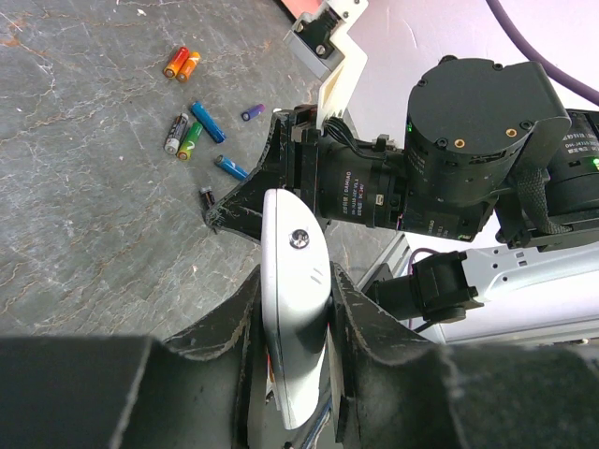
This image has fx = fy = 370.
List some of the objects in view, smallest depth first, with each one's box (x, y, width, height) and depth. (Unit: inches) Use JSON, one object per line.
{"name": "black and silver battery", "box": [164, 113, 25, 42], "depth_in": 11.7}
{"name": "green battery", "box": [177, 122, 26, 39], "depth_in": 12.2}
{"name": "orange battery", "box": [163, 47, 26, 32], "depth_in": 13.1}
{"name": "blue battery", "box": [191, 101, 35, 42], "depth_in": 13.2}
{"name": "orange battery", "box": [177, 52, 23, 30], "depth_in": 13.3}
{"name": "purple battery", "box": [241, 104, 24, 18], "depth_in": 16.2}

